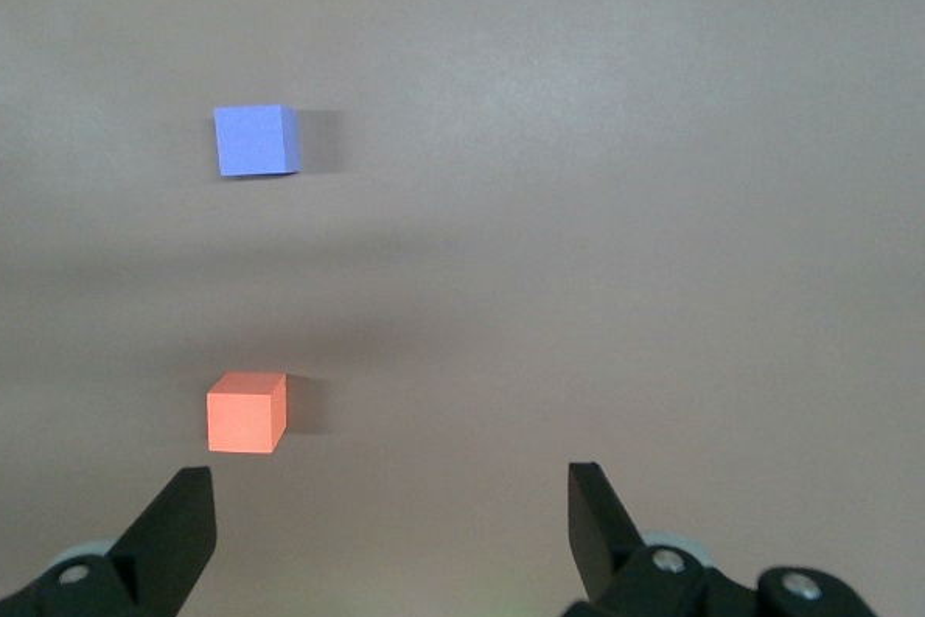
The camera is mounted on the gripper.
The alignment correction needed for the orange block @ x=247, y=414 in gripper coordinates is 6.3 inches left and 5.4 inches down.
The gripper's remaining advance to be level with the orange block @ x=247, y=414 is 15.6 inches.
